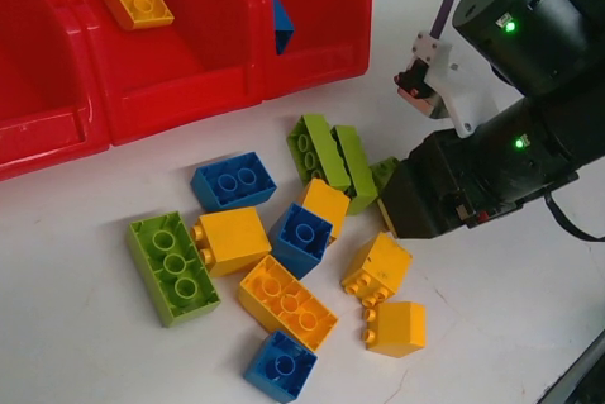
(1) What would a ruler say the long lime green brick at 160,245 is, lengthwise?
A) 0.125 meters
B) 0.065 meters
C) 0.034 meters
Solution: B
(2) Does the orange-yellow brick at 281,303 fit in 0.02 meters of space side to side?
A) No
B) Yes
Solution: A
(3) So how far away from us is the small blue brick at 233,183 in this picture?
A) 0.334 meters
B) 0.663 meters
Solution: A
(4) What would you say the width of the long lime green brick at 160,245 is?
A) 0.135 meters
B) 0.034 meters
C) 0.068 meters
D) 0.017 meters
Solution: B
